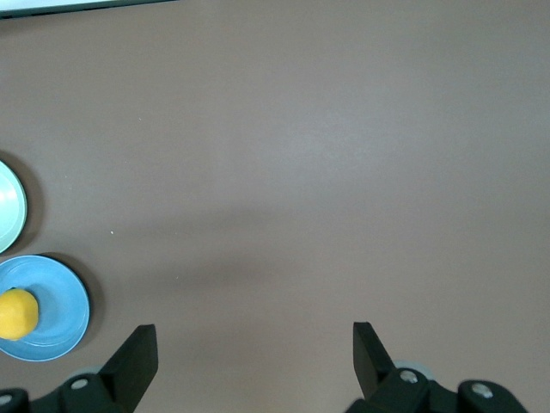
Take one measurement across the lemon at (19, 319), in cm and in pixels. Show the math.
Physical size ≈ 8.5 cm
Edge pixels: (19, 289), (19, 338)
Size in pixels = 338 - 289 = 49 px
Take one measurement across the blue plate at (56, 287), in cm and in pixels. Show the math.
Physical size ≈ 19.4 cm
Edge pixels: (44, 257), (44, 360)
Size in pixels = 360 - 257 = 103 px
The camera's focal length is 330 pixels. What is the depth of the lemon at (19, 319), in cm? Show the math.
Depth = focal length * physical size / size in pixels = 330 * 8.5 / 49 = 57.2 cm
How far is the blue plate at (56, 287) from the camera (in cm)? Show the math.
Depth = focal length * physical size / size in pixels = 330 * 19.4 / 103 = 62.2 cm
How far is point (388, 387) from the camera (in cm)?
10.0
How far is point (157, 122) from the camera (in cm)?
58.4
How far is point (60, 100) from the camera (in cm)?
58.0
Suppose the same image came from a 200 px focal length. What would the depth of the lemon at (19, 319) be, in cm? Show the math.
Depth = focal length * physical size / size in pixels = 200 * 8.5 / 49 = 34.7 cm
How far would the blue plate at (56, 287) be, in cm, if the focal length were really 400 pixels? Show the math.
Depth = focal length * physical size / size in pixels = 400 * 19.4 / 103 = 75.3 cm
